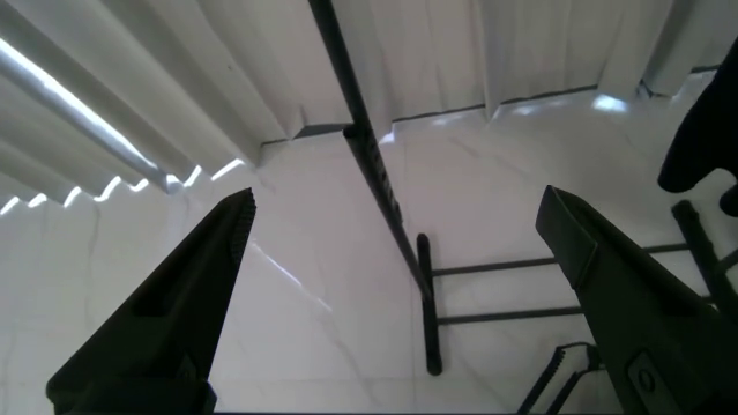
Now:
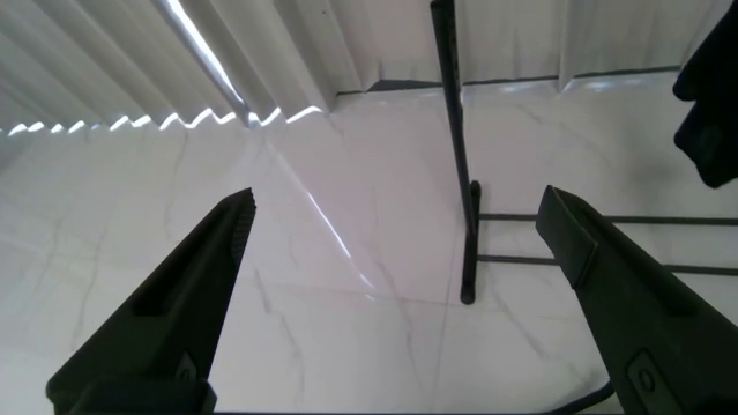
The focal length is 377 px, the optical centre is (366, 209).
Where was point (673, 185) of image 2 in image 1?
[611, 212]
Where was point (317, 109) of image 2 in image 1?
[242, 162]
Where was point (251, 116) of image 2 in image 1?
[169, 178]
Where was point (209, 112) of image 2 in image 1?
[119, 181]
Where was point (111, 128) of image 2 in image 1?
[2, 212]
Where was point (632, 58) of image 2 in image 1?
[553, 80]
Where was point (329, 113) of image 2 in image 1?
[255, 168]
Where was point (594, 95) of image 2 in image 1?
[523, 121]
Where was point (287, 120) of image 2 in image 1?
[211, 178]
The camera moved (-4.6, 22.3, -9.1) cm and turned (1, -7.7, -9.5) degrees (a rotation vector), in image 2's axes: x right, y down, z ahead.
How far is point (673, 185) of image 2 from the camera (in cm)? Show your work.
Same point in image 1: (611, 212)
Lens distortion: small
Without the rotation = (611, 212) rotated by (-1, 7.7, 9.5) degrees = (686, 268)
Shift in y = 268 - 185 = 83 px
Pixels from centre = 268 - 209 = 59 px
Depth = (focal length × move down - pixels from centre × move ahead) / shift = (377 × 22.3 - 59 × (-9.1)) / 83 = (8407.1 - (-536.9)) / 83 = 8944 / 83 = 107.8 cm
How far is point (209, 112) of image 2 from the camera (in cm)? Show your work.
Same point in image 1: (119, 181)
Lens distortion: small
Without the rotation = (119, 181) rotated by (-1, 7.7, 9.5) degrees = (193, 156)
Shift in y = 156 - 112 = 44 px
Pixels from centre = 156 - 209 = -53 px
Depth = (focal length × move down - pixels from centre × move ahead) / shift = (377 × 22.3 - (-53) × (-9.1)) / 44 = (8407.1 - 482.3) / 44 = 7924.8 / 44 = 180.1 cm
